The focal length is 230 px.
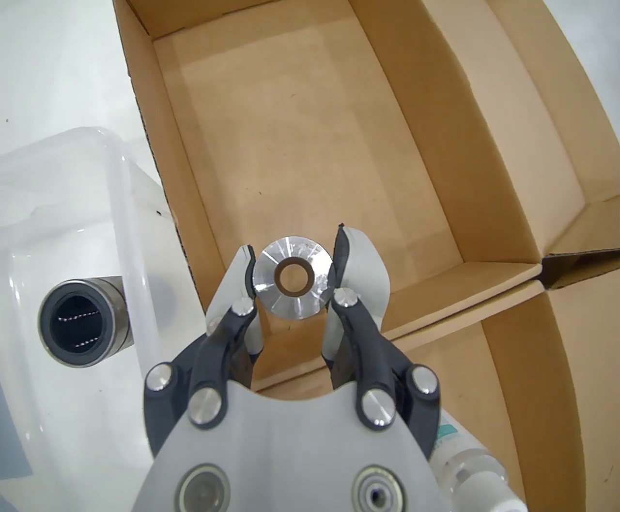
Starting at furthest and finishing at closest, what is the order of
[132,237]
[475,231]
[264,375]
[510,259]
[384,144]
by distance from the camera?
1. [384,144]
2. [475,231]
3. [510,259]
4. [264,375]
5. [132,237]

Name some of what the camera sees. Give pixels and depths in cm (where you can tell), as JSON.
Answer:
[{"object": "steel linear bearing", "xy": [83, 320], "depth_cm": 13.8}, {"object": "clear plastic bin", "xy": [121, 194]}, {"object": "silver metal ring", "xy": [315, 286]}]

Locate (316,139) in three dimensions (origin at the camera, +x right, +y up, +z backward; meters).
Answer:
(0.014, 0.095, -0.208)

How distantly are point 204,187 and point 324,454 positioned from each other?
203mm

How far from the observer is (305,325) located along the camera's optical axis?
0.634 feet

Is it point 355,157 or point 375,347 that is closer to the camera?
point 375,347

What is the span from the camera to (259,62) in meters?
0.213

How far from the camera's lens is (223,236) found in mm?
200

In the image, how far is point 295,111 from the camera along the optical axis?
21.0cm

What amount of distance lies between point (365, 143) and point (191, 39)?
196mm

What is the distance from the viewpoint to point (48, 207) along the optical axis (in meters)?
0.157

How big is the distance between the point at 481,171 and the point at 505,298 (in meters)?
0.089

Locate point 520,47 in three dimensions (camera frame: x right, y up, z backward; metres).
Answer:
(0.260, 0.232, -0.238)

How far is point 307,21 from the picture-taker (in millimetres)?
218

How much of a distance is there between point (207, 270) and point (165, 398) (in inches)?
4.00

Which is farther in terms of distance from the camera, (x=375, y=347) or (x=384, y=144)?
(x=384, y=144)

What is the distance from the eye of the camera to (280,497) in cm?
4.3

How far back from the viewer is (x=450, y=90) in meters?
0.158
